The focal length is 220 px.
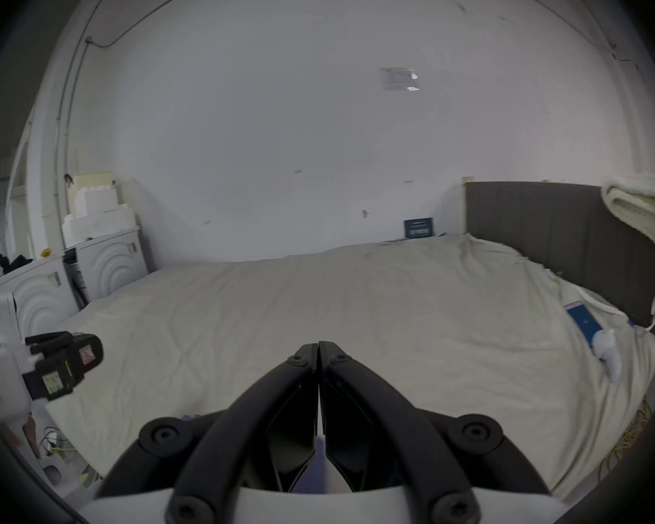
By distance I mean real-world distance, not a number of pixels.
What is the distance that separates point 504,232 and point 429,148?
642 mm

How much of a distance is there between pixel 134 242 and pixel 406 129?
1.912 metres

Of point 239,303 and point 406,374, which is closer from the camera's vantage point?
point 406,374

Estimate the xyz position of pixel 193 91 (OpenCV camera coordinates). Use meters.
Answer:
(-0.895, -1.127, 0.979)

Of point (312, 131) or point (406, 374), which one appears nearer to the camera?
point (406, 374)

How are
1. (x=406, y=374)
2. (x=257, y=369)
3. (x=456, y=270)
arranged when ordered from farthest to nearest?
(x=456, y=270)
(x=257, y=369)
(x=406, y=374)

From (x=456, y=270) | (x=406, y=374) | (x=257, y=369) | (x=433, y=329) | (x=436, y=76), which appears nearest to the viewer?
(x=406, y=374)

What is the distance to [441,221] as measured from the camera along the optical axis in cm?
116.4

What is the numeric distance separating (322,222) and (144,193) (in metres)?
1.387

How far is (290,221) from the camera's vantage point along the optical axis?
122.3cm

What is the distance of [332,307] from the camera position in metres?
0.595

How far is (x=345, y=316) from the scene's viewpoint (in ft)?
1.781

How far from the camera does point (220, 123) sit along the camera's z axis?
1058mm

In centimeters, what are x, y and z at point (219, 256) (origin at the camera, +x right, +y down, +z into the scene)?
(-70.5, -2.7, 132.2)

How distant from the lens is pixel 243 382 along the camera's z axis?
35.8 cm

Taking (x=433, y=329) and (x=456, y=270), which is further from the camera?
(x=456, y=270)

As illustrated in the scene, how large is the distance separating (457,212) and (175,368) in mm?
1450

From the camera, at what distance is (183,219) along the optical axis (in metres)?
1.261

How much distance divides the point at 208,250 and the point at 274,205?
0.564m

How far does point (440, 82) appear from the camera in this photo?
0.898 metres

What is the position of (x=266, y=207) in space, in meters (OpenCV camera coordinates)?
(-0.355, -0.312, 1.208)

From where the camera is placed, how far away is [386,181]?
44.29 inches

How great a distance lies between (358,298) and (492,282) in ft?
1.363
